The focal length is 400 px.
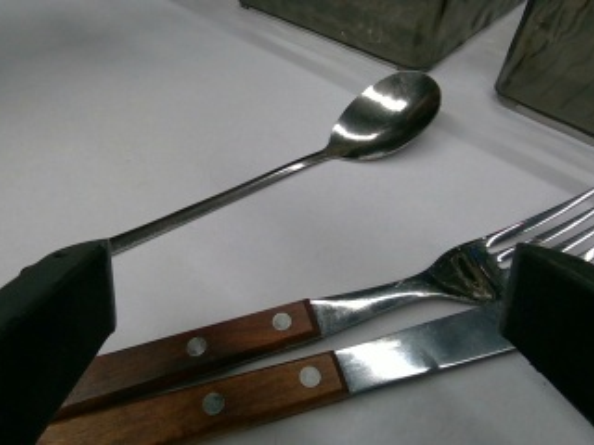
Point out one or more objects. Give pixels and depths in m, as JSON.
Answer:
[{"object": "fork", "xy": [392, 297], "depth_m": 0.131}, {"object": "metal spoon", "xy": [309, 154], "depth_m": 0.175}]

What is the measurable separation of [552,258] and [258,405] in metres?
0.077

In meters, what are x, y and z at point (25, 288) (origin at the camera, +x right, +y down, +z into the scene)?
(-0.043, 0.011, 0.061)

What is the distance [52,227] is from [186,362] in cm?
9.3

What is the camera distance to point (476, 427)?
4.30 inches

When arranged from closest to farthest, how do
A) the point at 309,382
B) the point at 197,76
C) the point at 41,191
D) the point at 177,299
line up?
the point at 309,382
the point at 177,299
the point at 41,191
the point at 197,76

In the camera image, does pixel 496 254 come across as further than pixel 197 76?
No

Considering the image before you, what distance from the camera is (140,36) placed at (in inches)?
10.24

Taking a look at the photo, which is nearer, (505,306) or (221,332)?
(505,306)

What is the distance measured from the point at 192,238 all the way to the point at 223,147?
52 millimetres

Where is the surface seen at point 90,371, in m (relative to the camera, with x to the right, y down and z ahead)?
(-0.059, 0.043, 0.110)

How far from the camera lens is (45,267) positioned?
2.67 inches

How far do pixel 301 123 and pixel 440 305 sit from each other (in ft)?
0.341

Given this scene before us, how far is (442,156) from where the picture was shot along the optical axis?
172 mm

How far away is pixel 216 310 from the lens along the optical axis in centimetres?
13.4

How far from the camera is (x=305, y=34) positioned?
24.3cm

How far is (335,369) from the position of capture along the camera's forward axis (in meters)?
0.113

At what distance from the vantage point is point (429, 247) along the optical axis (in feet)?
0.475
